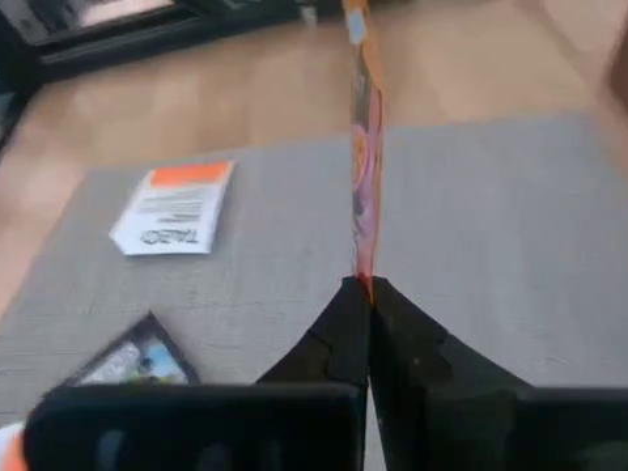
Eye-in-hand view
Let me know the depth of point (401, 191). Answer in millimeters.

250 millimeters

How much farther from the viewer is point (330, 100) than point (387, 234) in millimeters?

94 millimeters

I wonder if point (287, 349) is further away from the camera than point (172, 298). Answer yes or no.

no

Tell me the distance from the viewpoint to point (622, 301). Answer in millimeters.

180 millimeters

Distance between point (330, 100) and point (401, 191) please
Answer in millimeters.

115 millimeters

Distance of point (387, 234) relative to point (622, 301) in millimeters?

111 millimeters

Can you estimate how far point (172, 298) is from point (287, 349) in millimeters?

76 millimeters

